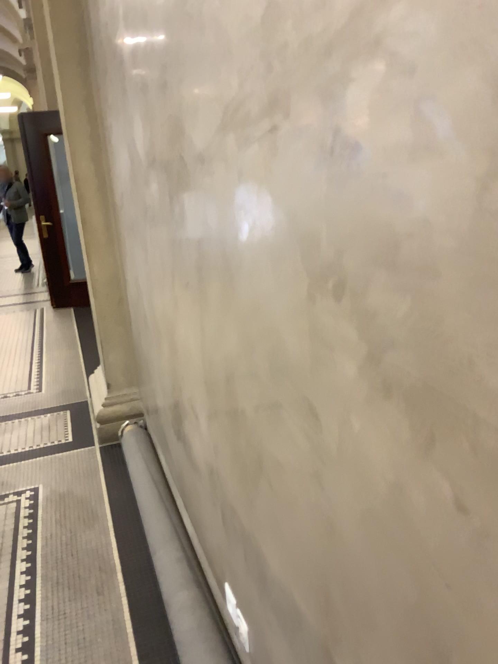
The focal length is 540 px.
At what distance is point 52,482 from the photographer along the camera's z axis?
9.22ft

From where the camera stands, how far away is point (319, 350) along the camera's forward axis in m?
0.74

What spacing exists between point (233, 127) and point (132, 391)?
244cm

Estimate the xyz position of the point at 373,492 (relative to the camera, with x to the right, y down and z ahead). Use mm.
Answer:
(148, 194, 650)

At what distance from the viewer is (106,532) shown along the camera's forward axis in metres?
2.38

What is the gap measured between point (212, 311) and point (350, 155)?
724 millimetres

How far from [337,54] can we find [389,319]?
29 cm

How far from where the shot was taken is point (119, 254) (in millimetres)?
2762

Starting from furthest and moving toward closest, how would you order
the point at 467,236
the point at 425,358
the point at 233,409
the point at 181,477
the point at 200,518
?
the point at 181,477
the point at 200,518
the point at 233,409
the point at 425,358
the point at 467,236

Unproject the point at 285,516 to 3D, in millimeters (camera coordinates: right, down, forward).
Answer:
(64, 338, 987)

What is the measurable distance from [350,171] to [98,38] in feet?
7.34

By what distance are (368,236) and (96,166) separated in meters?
2.84

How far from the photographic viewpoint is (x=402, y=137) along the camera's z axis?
0.49 metres

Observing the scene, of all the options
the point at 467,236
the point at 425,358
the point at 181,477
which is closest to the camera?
the point at 467,236

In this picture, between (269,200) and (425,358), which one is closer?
(425,358)

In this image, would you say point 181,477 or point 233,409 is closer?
point 233,409

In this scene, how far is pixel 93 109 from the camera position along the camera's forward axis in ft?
9.56

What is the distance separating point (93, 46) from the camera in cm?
257

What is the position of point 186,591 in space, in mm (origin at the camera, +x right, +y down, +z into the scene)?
(-216, 891, 1854)

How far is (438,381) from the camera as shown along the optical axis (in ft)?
1.63

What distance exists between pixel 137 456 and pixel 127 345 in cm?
65

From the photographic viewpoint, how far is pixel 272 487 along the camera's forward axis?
103 centimetres

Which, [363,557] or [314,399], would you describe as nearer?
[363,557]
